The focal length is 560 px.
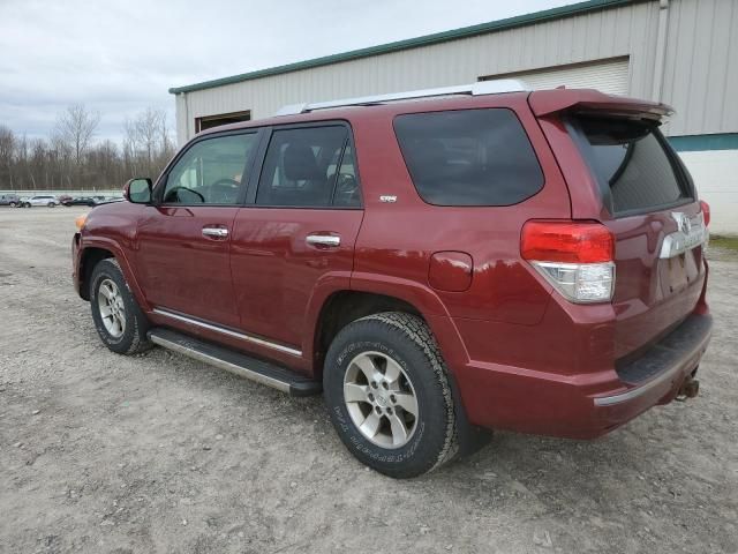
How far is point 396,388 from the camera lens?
9.08 feet

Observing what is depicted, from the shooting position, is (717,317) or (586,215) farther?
(717,317)

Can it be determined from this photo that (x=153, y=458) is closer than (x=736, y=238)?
Yes

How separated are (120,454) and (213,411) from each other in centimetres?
67

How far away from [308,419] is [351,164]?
1602 millimetres

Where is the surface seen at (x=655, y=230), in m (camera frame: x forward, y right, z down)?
(2.48, 1.26, -0.21)

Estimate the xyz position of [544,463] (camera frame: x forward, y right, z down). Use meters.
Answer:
(3.00, 0.94, 0.99)

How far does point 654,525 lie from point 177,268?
321cm

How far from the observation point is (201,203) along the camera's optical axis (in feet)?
12.7

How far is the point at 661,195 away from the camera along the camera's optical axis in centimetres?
279

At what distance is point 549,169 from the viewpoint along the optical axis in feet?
7.51

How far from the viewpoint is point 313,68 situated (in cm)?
1717

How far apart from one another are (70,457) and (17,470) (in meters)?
0.25

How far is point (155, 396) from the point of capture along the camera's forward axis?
3.89 meters

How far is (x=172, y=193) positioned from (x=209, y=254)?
795mm

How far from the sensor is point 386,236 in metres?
2.69

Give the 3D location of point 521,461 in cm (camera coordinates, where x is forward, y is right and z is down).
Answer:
(303, 82, 99)

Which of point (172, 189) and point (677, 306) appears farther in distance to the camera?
point (172, 189)

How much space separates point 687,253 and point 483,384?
4.34 feet

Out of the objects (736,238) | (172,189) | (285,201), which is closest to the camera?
(285,201)

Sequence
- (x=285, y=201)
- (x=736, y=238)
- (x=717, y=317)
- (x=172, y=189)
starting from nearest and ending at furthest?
1. (x=285, y=201)
2. (x=172, y=189)
3. (x=717, y=317)
4. (x=736, y=238)

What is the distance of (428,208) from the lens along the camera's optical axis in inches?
102

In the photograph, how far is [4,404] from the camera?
3768 mm
